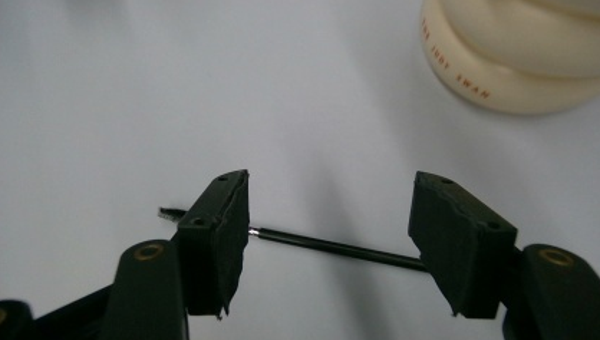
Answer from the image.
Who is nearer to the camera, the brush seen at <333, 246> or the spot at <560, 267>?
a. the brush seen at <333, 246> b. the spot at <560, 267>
b
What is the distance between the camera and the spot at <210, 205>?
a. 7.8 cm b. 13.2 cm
a
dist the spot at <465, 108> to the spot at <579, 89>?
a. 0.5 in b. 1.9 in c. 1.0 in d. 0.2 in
b
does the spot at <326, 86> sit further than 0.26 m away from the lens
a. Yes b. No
b
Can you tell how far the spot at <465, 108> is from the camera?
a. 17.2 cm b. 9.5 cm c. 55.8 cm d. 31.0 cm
a
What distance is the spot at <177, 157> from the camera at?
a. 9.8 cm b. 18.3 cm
b
